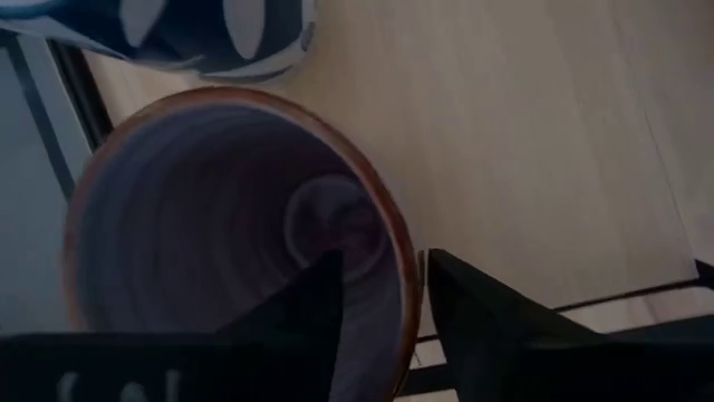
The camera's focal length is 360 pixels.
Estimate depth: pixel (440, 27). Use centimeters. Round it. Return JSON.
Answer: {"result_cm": 16}
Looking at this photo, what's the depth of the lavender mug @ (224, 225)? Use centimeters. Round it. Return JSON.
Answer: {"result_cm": 13}
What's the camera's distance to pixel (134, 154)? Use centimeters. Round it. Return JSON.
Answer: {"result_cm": 9}
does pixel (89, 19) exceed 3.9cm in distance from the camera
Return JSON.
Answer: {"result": true}
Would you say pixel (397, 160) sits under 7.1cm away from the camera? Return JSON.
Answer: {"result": false}
